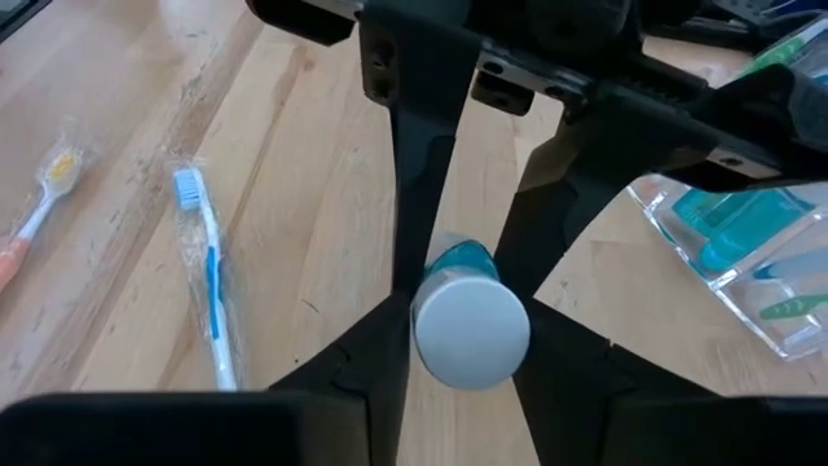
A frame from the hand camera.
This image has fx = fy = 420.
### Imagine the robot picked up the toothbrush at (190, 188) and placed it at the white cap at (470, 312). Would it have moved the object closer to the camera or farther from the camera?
Closer

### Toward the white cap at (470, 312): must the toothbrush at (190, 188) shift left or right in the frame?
Right

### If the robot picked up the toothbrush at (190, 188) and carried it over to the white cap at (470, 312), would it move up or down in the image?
Down

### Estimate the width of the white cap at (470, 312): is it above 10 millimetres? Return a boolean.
True

